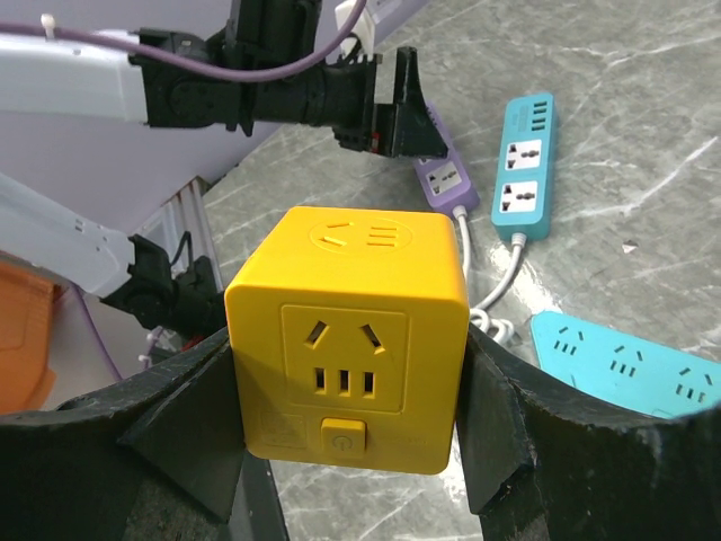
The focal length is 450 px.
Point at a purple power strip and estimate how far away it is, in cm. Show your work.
Pixel: (444, 179)
Endpoints: (416, 172), (456, 153)
Size in the image = sqrt((456 - 416)^2 + (172 - 153)^2) = 44 px
Physical size ≈ 4.8 cm
Depth = focal length * physical size / size in the image = 450 * 4.8 / 44 = 49.1 cm
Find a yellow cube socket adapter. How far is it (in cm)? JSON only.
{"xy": [346, 307], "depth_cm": 10.3}
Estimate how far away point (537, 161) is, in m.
0.433
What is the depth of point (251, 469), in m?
0.478
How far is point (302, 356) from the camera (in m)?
0.110
